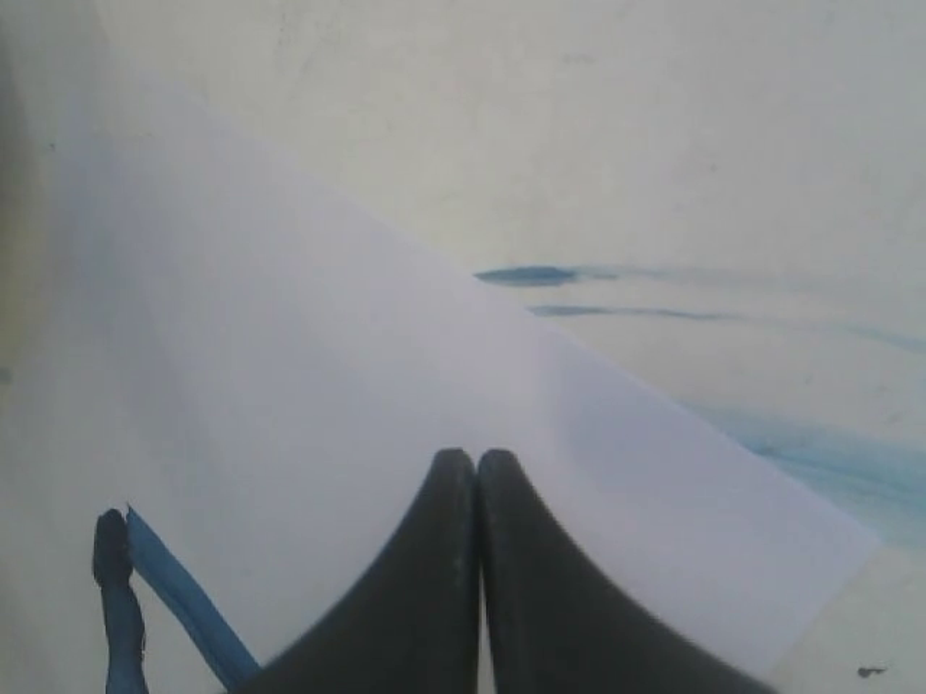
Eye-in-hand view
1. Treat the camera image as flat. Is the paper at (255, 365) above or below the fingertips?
Above.
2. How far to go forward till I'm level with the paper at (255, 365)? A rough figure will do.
46 mm.
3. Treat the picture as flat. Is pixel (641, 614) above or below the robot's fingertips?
Below.
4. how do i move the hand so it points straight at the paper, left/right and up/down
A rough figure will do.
Left 47 mm / up 7 mm.
